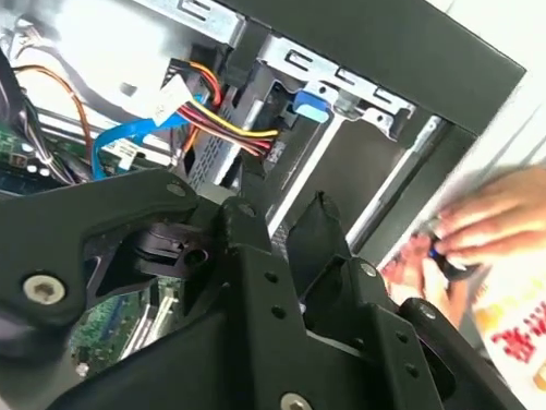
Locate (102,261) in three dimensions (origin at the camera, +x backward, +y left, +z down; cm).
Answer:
(-9.1, 3.7, 1.2)

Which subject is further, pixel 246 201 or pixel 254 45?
pixel 254 45

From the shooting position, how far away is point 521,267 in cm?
69.9

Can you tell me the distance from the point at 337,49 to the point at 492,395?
13.6 centimetres

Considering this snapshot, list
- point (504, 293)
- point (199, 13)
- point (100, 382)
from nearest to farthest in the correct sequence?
1. point (100, 382)
2. point (199, 13)
3. point (504, 293)

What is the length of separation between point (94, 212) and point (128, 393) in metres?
0.04

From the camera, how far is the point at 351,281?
11.4 cm

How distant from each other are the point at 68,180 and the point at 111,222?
0.737 feet

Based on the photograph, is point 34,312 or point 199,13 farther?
point 199,13

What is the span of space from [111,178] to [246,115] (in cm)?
12.3

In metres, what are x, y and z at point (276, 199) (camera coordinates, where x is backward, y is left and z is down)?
(-0.236, -0.002, -0.003)

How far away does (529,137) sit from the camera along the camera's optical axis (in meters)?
0.47

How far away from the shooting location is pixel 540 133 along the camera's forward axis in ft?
1.56

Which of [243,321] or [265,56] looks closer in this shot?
[243,321]

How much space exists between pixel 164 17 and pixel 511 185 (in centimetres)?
39.0

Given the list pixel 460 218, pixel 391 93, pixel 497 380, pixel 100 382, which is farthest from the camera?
pixel 460 218

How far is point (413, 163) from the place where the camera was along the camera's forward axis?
22.7 cm

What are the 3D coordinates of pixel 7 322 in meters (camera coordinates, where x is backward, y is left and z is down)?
(-0.059, 0.038, 0.017)

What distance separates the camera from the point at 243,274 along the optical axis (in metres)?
0.09

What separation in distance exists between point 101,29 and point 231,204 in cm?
25.1

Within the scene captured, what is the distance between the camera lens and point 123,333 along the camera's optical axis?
0.38 meters

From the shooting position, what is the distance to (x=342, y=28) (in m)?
0.17

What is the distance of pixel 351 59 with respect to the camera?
0.18 metres
